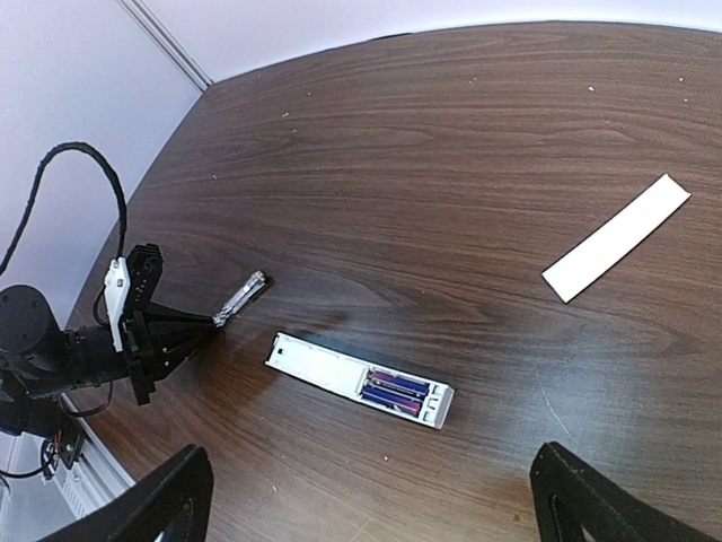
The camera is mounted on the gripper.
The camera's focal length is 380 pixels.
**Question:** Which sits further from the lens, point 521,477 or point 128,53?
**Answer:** point 128,53

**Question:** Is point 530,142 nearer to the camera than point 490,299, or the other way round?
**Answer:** point 490,299

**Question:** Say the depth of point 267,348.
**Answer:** 34.0 centimeters

